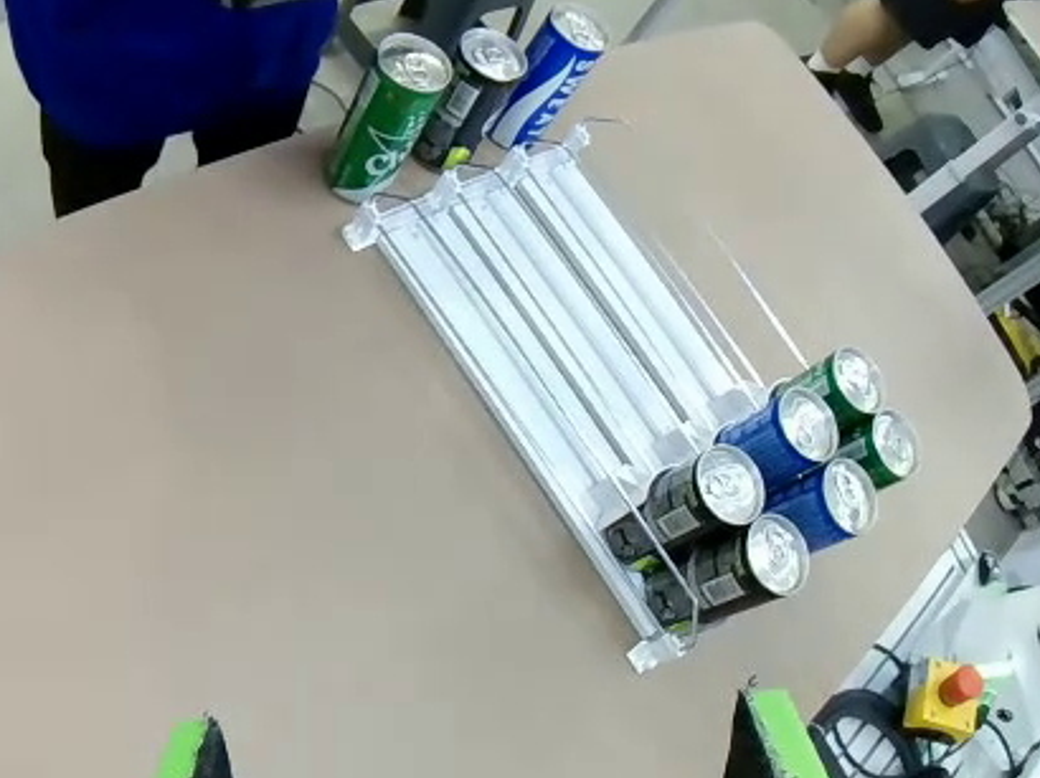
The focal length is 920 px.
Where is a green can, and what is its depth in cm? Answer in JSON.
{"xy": [399, 92], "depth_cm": 56.0}
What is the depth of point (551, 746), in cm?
57.8
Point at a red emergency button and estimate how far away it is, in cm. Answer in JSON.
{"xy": [962, 685], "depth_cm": 80.0}
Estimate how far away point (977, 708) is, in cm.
86.0
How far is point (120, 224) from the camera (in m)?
0.590
